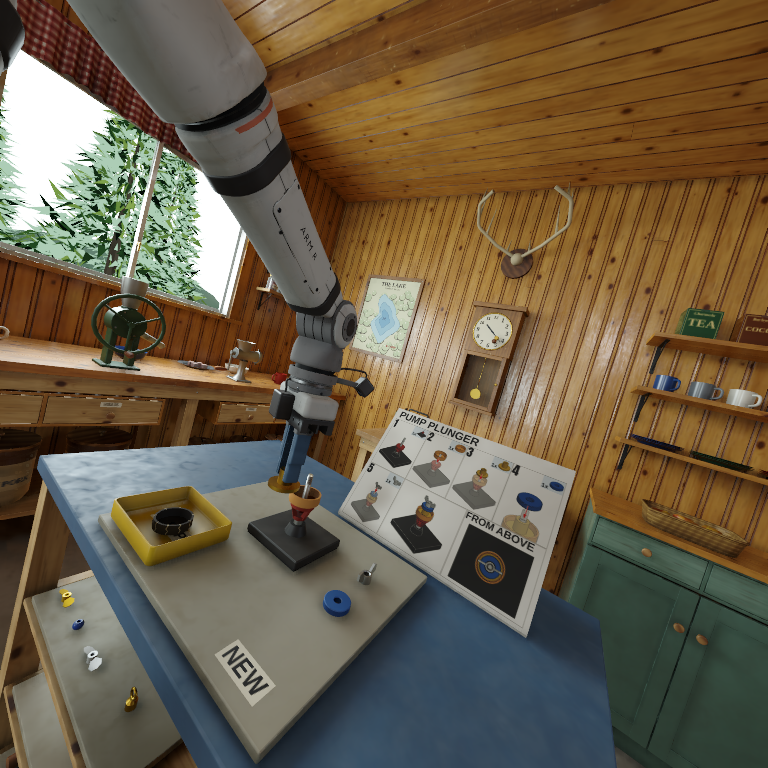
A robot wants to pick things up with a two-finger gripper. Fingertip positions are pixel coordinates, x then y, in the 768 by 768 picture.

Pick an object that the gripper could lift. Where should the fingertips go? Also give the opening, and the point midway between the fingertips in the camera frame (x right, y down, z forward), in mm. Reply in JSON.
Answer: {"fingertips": [[315, 598], [357, 612]], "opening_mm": 63, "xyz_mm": [-68, 317, 445]}

